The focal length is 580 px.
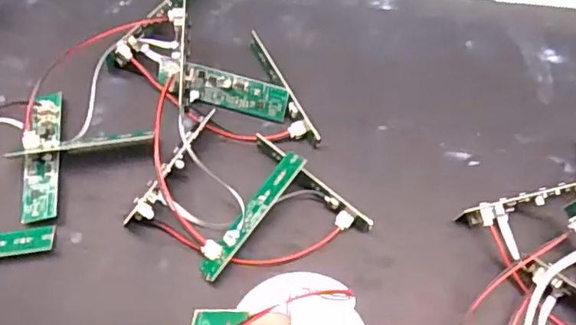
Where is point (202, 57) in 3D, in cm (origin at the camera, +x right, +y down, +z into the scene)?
(-5.6, -6.8, 37.9)

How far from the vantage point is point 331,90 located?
0.367 metres

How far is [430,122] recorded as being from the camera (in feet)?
1.199

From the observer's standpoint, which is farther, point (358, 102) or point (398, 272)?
point (358, 102)

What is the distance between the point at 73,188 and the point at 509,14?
0.307m

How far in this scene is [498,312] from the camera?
1.048 ft

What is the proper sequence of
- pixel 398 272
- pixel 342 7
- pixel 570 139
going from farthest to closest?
1. pixel 342 7
2. pixel 570 139
3. pixel 398 272

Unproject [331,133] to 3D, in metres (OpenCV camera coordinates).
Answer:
(0.026, -0.018, 0.356)

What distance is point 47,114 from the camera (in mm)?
349

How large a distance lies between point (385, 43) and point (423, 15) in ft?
0.120

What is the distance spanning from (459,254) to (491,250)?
18mm

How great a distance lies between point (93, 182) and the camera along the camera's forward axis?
0.346 meters

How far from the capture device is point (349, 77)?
14.68 inches

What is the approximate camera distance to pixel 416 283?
32.2 cm

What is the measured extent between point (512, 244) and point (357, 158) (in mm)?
100

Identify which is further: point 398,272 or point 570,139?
point 570,139

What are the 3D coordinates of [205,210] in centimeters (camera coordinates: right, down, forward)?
(-4.8, 2.8, 33.7)

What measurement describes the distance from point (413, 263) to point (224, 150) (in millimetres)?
128

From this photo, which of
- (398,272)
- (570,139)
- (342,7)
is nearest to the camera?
(398,272)

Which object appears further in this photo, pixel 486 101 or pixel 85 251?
pixel 486 101

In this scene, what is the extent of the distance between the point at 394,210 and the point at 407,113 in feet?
0.214

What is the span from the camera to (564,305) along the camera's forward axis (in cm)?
31.9

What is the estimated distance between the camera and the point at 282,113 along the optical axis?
0.357 m
